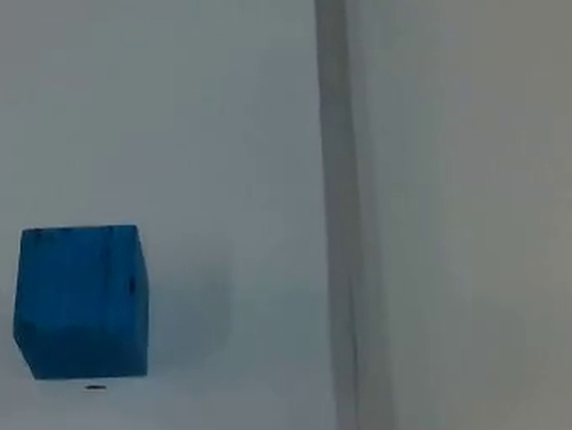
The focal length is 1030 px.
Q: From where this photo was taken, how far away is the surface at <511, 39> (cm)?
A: ~54.5 cm
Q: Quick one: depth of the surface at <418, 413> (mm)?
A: ~434 mm
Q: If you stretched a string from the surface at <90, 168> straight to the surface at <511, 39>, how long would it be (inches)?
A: ~8.9 in
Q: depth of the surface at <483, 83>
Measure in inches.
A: ~20.9 in
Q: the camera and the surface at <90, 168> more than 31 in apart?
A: nope
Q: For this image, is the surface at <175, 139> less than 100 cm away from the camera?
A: yep
